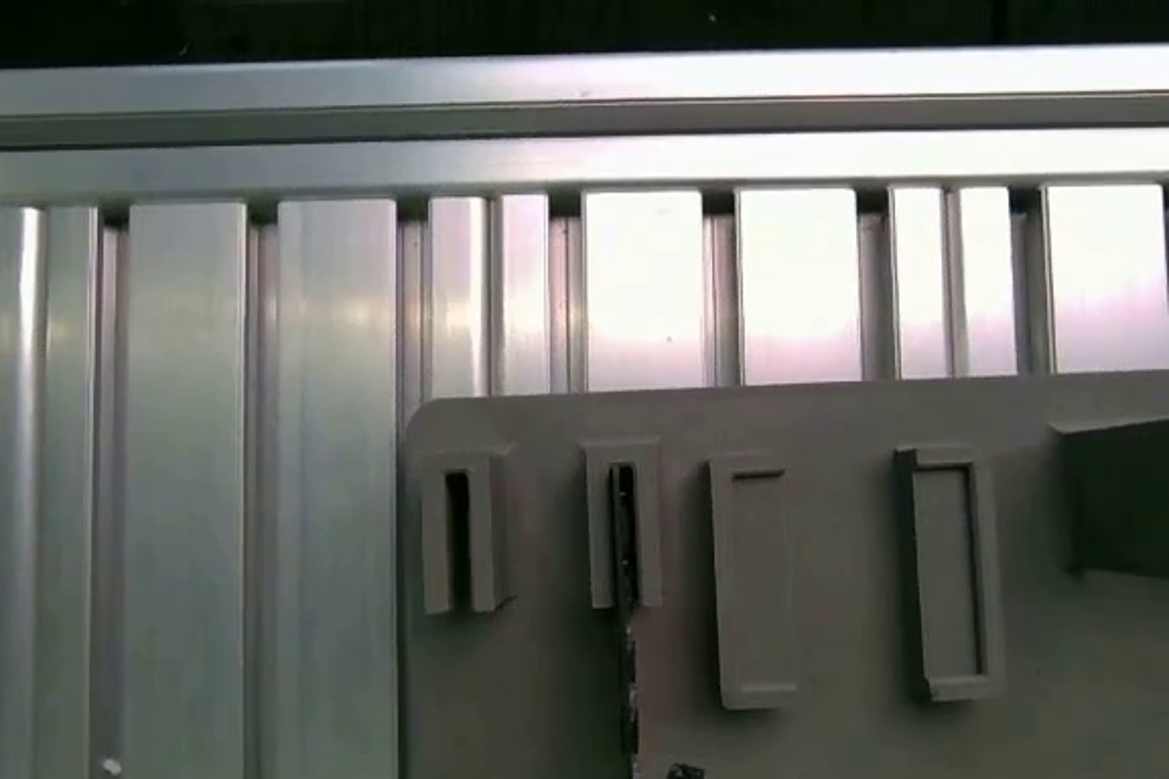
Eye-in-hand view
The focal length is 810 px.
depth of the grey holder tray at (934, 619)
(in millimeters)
186 mm.
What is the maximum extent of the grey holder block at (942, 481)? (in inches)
around 2.3 in
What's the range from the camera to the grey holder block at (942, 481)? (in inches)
Looks like 7.4 in.
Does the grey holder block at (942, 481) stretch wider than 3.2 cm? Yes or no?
No.
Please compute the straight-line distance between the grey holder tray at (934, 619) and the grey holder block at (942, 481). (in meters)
Around 0.032 m.
